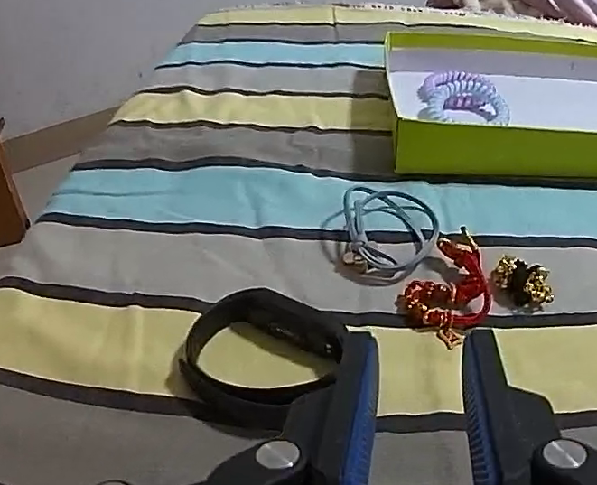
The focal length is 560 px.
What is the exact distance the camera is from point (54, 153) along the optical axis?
4.254 feet

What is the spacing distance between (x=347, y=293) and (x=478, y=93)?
18.9 centimetres

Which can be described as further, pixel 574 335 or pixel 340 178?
pixel 340 178

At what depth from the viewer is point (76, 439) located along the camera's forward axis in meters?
0.189

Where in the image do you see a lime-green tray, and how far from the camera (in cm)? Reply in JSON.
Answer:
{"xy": [594, 159], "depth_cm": 28.2}

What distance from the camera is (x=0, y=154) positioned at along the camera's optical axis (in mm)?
955

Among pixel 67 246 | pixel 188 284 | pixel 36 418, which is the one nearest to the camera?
pixel 36 418

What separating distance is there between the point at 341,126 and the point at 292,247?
4.61 inches

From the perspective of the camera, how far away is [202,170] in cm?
31.2

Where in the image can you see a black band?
[259,360]

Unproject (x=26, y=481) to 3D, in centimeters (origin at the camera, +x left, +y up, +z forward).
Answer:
(10.4, -8.7, 17.4)

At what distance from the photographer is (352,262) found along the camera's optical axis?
25.4 cm

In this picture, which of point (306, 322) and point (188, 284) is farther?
point (188, 284)

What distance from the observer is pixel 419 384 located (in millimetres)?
201

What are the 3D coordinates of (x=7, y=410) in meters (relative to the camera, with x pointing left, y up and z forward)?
(0.121, -0.068, 0.198)

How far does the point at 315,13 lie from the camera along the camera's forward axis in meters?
0.521

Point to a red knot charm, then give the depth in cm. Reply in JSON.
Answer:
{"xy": [449, 297], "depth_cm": 22.7}

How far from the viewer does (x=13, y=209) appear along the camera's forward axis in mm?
1021

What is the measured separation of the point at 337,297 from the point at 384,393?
53 mm

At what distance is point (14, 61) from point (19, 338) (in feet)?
3.846
